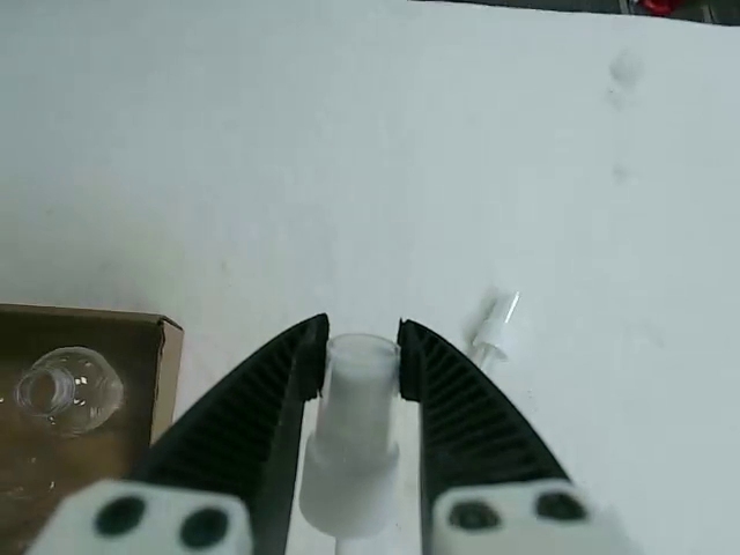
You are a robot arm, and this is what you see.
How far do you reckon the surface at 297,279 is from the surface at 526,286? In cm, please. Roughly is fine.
17 cm
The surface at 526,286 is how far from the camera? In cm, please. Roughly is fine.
39 cm
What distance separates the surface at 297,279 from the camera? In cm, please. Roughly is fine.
36 cm
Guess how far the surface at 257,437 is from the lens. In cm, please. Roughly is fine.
10 cm
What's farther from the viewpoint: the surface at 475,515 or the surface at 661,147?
the surface at 661,147
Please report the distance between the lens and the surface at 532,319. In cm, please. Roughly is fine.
38 cm
